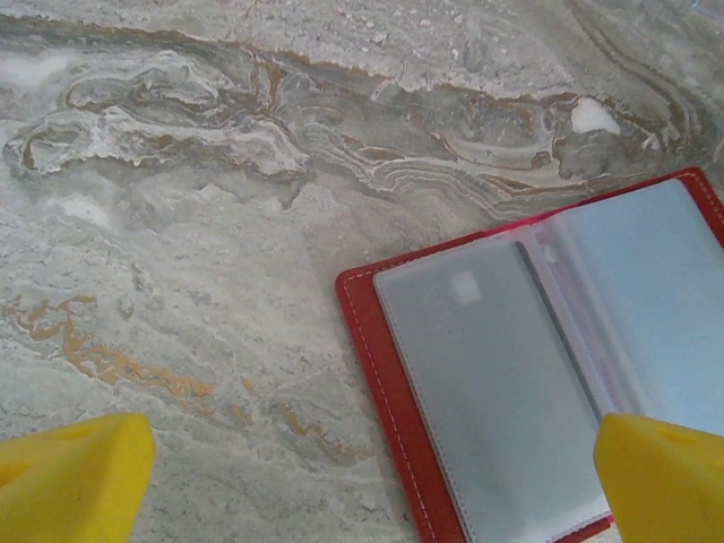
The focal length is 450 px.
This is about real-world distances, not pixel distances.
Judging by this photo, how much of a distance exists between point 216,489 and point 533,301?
123mm

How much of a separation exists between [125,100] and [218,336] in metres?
0.098

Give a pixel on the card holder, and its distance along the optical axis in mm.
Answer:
(509, 375), 153 mm

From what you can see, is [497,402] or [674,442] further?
[497,402]

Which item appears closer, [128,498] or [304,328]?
[128,498]

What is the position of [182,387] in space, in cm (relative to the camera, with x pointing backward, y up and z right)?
(-14.0, -3.7, -5.9)

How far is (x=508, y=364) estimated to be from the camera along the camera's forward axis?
0.154 metres

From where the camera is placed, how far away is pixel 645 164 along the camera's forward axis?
18.4 cm

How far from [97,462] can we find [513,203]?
15.3 centimetres

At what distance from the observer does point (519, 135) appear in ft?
0.594

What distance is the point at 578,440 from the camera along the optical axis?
0.149m

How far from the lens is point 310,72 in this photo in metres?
0.178

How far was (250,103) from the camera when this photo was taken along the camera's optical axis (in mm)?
171

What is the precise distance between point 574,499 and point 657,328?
0.228 ft

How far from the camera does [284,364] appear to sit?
0.478ft

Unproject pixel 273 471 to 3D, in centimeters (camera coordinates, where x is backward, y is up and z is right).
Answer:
(-13.7, -6.2, -2.9)

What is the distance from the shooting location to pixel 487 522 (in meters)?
0.140

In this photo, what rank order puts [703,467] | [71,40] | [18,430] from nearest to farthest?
[703,467] → [18,430] → [71,40]
